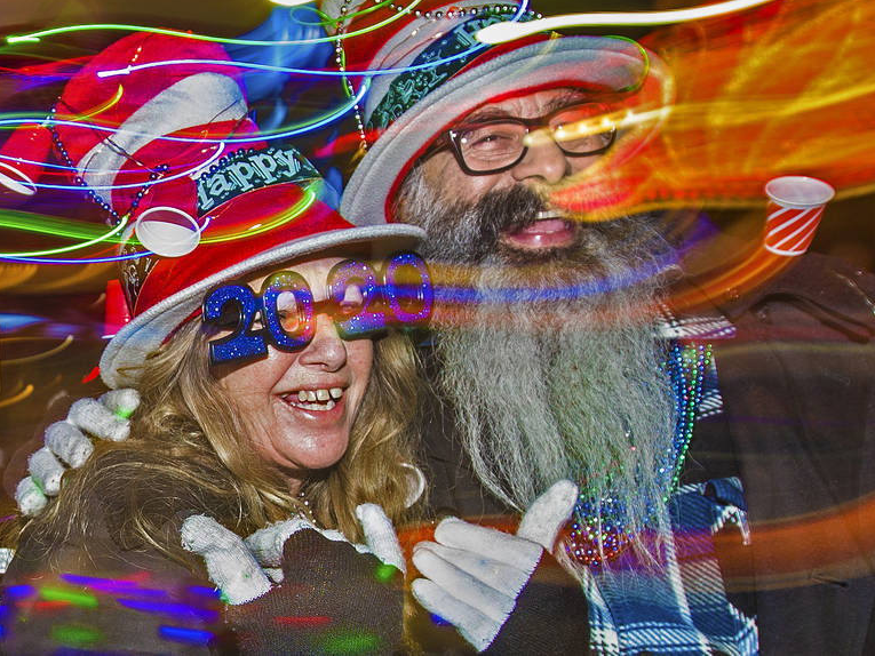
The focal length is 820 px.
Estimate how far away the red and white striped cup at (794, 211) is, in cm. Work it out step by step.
Edges: (796, 175), (796, 256)
True size ≈ 21.6 cm
Size in the image = 256 - 175 = 81 px
Depth = focal length * true size / size in the image = 820 * 21.6 / 81 = 218.7 cm
